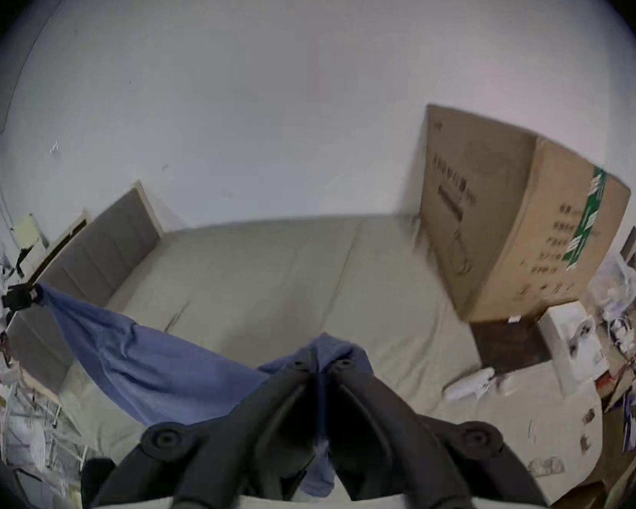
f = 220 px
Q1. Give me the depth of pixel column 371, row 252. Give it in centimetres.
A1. 79.0 cm

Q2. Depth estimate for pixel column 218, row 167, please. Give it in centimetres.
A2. 94.9 cm

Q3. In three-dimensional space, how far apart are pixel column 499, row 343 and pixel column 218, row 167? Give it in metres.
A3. 1.308 m

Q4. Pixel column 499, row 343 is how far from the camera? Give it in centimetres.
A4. 42.7 cm

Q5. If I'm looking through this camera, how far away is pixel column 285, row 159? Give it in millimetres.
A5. 903 mm

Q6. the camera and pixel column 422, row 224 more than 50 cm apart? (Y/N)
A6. Y

